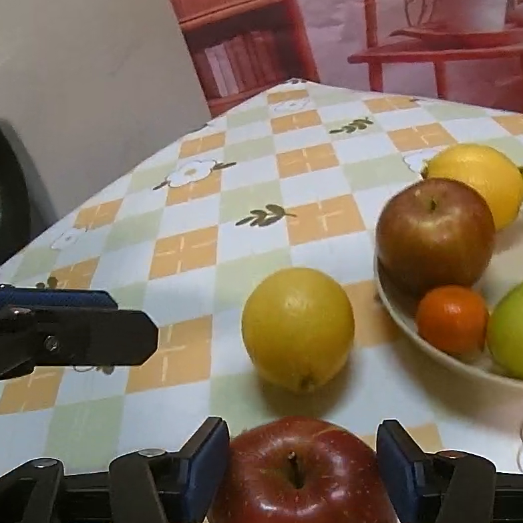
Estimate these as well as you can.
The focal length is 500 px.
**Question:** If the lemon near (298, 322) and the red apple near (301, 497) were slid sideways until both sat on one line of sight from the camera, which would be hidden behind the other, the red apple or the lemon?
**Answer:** The lemon

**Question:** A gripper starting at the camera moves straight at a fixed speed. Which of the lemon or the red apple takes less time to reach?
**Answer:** The red apple

